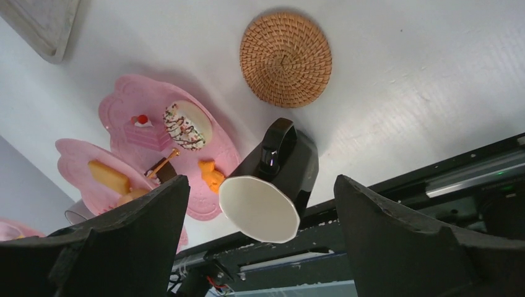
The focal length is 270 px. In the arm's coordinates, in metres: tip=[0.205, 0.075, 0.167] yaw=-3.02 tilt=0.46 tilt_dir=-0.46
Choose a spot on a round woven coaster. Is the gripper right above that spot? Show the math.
Round woven coaster: pixel (285, 49)
Going straight down, the gripper lands at: (322, 79)
Offset right in the picture: about -0.041 m
Offset up in the picture: about 0.023 m
Picture right, in the arm's axes = (cos(yaw), sin(yaw)) = (cos(-3.02), sin(-3.02)) = (-0.993, -0.121)
Picture up, in the arm's axes = (-sin(yaw), cos(yaw)) = (0.121, -0.993)
Move = offset right * picture right + offset up * picture up = -0.041 * (-0.993, -0.121) + 0.023 * (0.121, -0.993) = (0.043, -0.018) m
New position = tip + move = (0.205, 0.075) + (0.043, -0.018) = (0.248, 0.057) m
Length of the move = sqrt(0.043^2 + (-0.018)^2) = 0.047 m
Lined up (within 0.02 m)? 0.047 >= 0.02, so no
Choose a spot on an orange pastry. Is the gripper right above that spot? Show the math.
Orange pastry: pixel (213, 177)
Going straight down, the gripper lands at: (322, 79)
Offset right in the picture: about -0.139 m
Offset up in the picture: about -0.173 m
Picture right, in the arm's axes = (cos(yaw), sin(yaw)) = (cos(-3.02), sin(-3.02)) = (-0.993, -0.121)
Picture up, in the arm's axes = (-sin(yaw), cos(yaw)) = (0.121, -0.993)
Move = offset right * picture right + offset up * picture up = -0.139 * (-0.993, -0.121) + (-0.173) * (0.121, -0.993) = (0.117, 0.189) m
New position = tip + move = (0.205, 0.075) + (0.117, 0.189) = (0.322, 0.264) m
Length of the move = sqrt(0.117^2 + 0.189^2) = 0.222 m
Lined up (within 0.02 m)? 0.222 >= 0.02, so no
